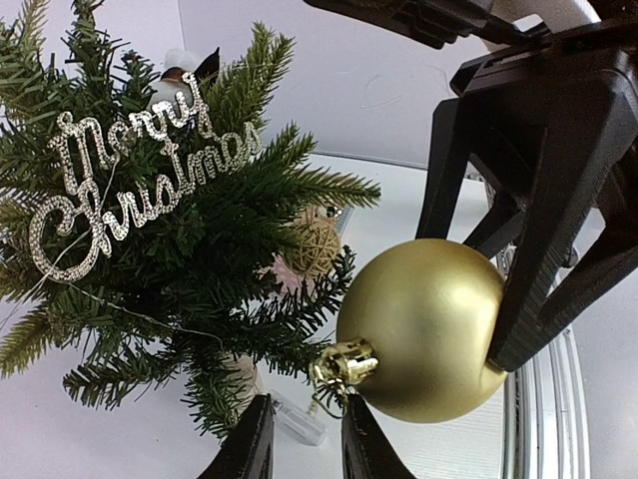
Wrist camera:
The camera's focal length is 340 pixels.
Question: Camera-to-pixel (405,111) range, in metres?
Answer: 0.709

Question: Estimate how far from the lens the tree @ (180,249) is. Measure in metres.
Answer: 0.132

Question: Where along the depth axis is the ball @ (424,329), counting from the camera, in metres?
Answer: 0.079

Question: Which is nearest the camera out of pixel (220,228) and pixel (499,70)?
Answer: pixel (499,70)

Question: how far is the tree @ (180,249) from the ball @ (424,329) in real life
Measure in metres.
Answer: 0.100

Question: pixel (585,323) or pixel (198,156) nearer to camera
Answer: pixel (198,156)

